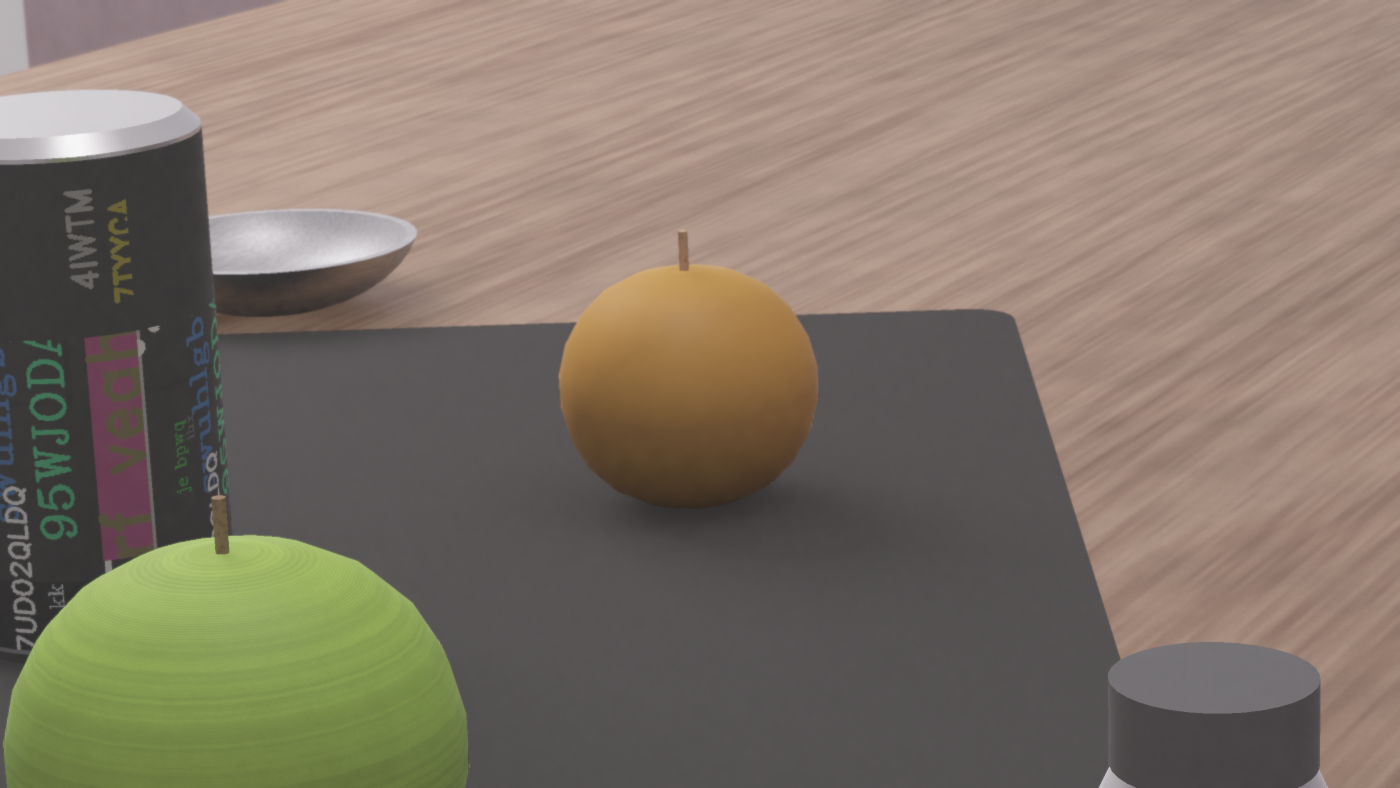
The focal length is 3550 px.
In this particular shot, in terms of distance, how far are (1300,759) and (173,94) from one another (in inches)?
42.66

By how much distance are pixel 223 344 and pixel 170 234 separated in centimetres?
30.3

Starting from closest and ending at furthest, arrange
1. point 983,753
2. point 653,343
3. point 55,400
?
point 983,753 < point 55,400 < point 653,343

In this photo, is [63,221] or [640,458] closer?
[63,221]

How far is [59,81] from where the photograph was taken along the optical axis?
1.563 m

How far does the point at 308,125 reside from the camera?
1440 millimetres

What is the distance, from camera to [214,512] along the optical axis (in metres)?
0.628

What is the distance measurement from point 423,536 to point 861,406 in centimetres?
15.7

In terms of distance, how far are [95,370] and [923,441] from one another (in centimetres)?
26.0

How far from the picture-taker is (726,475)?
2.902 ft

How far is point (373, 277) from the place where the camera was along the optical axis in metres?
1.118

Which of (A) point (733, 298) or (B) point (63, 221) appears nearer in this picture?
(B) point (63, 221)

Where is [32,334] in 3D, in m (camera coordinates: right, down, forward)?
(-0.147, -0.013, 0.783)

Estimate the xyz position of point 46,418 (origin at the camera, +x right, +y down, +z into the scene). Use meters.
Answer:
(-0.145, 0.005, 0.788)

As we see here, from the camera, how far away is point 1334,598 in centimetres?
82.1

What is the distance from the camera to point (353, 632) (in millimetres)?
617

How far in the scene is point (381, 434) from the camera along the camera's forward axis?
98.6 cm
